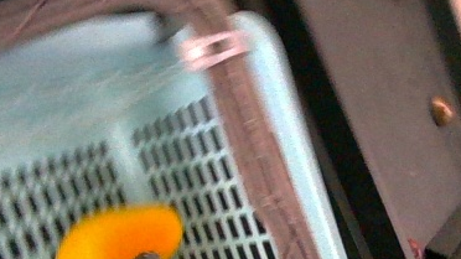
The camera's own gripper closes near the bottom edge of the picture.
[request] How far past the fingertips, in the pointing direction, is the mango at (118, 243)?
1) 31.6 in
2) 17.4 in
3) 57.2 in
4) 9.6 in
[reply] 4)
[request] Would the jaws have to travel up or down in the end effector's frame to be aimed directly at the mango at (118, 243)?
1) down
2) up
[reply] 1)
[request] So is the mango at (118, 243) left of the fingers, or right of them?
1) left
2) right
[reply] 1)
